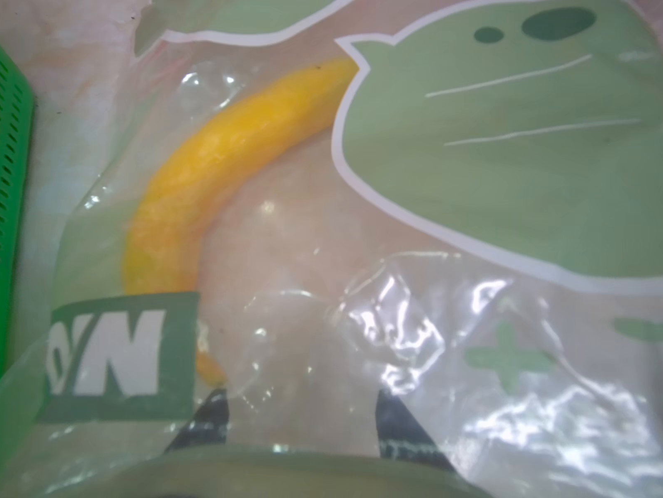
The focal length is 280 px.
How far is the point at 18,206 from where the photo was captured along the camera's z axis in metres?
0.148

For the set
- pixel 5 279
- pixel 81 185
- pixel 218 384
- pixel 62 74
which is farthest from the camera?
pixel 62 74

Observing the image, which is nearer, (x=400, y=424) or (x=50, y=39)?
(x=400, y=424)

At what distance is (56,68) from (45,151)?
69 millimetres

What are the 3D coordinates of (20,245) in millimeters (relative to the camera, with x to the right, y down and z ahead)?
(-186, -2, 148)

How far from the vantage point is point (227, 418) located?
9.3 centimetres

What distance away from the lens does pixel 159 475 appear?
0.061 metres

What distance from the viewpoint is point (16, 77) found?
0.514ft

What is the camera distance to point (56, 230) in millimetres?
152

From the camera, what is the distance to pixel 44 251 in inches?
5.83

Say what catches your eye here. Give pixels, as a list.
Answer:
- banana [187,181]

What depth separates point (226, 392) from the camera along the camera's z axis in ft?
0.326

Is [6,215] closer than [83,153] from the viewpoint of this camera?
Yes

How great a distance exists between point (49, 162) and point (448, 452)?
10.29 inches

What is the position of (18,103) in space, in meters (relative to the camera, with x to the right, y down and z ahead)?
(-0.199, -0.086, 0.156)

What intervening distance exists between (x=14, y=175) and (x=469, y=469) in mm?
266

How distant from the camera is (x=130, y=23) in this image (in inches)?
7.77

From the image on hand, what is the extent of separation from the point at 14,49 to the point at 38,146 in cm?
9.5
